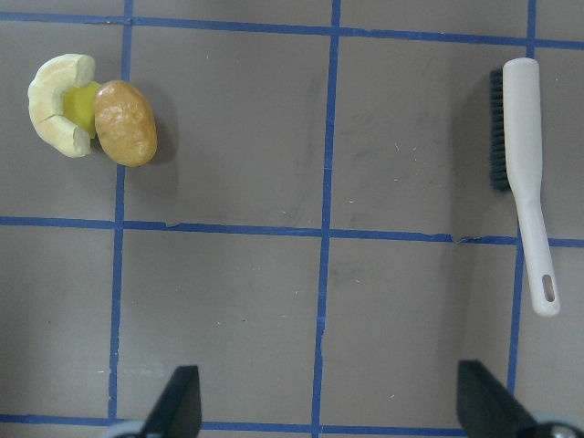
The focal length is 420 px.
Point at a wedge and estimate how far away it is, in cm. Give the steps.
Pixel: (57, 115)
Opposite edges: (57, 150), (62, 55)
Size in the image = √((62 - 57)² + (150 - 55)²) = 95 px
Physical size ≈ 9.8 cm
Distance from the camera = focal length × physical size / size in the image = 420 × 9.8 / 95 = 43.3 cm
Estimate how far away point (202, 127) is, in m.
0.498
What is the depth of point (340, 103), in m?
0.500
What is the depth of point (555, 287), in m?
0.431
